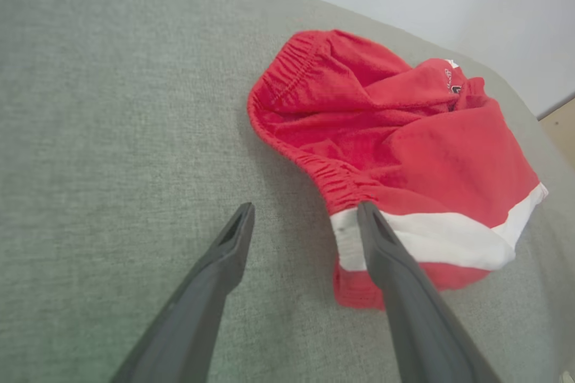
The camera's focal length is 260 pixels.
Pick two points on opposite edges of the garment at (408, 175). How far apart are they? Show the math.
Actual span ≈ 17.2 cm
Opposite edges: (338, 31), (462, 287)
Span in the image = sqrt((462 - 338)^2 + (287 - 31)^2) = 284 px
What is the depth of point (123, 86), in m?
0.13
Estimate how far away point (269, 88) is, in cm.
14.5
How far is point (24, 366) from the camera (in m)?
0.08
